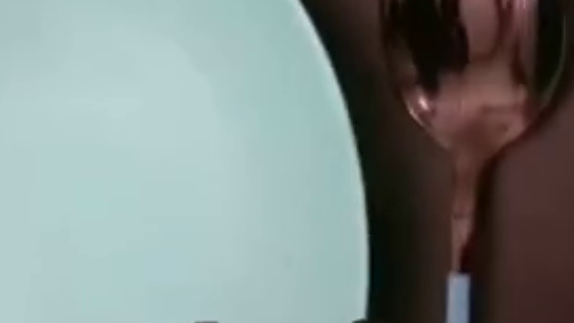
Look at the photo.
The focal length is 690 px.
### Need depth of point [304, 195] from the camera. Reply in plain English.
The range from the camera to point [304, 195] is 18.6 centimeters.

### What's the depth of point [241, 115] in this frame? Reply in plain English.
Point [241, 115] sits 20.1 centimeters from the camera.

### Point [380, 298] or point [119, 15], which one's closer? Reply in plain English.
Weighing point [119, 15] against point [380, 298] for camera distance, the nearer is point [380, 298].

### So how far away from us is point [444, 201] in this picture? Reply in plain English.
From the lens, point [444, 201] is about 17.8 centimeters away.

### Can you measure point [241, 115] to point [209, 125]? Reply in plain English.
Point [241, 115] and point [209, 125] are 1.3 centimeters apart.

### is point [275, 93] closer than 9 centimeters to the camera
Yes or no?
no

